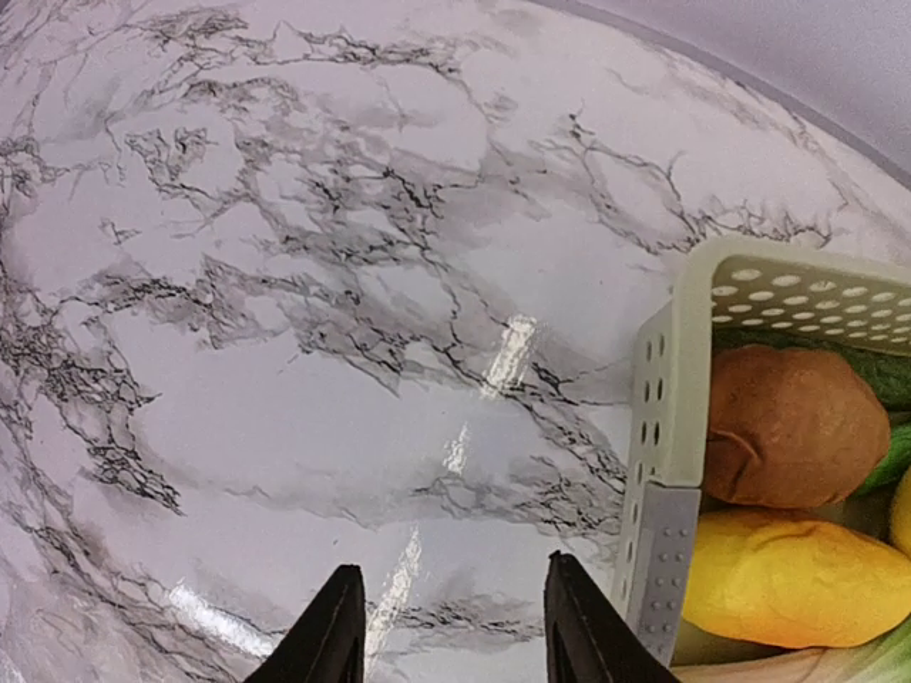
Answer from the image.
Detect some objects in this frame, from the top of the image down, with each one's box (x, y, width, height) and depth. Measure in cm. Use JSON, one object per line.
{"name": "light green plastic basket", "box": [612, 239, 299, 426], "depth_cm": 12.8}
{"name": "brown toy potato", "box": [703, 346, 187, 162], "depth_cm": 11.6}
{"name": "yellow toy fruit", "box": [683, 508, 228, 141], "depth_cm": 11.9}

